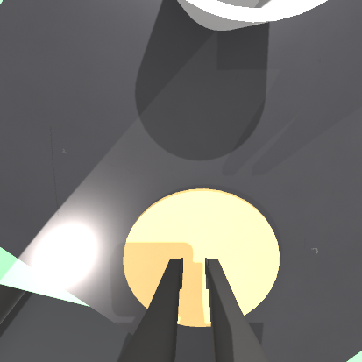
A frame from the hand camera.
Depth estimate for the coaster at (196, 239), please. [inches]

7.6 inches

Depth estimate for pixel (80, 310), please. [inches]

23.9 inches

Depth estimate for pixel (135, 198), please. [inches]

7.5 inches

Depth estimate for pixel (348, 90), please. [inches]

6.6 inches

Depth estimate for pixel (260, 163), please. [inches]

7.1 inches

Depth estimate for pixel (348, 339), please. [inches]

8.6 inches

